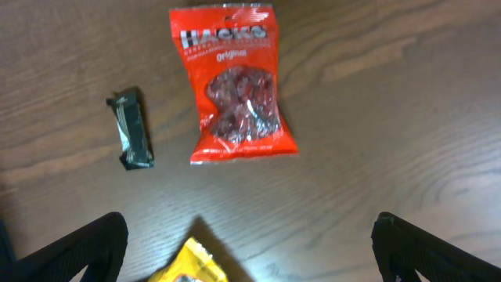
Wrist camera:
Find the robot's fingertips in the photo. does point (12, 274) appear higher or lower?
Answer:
lower
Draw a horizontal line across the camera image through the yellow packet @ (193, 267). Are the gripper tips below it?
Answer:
no
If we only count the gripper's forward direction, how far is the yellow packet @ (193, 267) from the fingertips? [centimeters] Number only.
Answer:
11.2
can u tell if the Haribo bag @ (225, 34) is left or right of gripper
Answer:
left
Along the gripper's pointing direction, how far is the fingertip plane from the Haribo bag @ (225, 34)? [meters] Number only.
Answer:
0.205
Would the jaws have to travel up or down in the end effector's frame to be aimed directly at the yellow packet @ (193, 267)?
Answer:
down
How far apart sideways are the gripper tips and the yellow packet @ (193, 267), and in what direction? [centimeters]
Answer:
left by 5.7
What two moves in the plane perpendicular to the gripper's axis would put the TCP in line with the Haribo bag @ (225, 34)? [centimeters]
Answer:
left by 2.5, up by 6.1
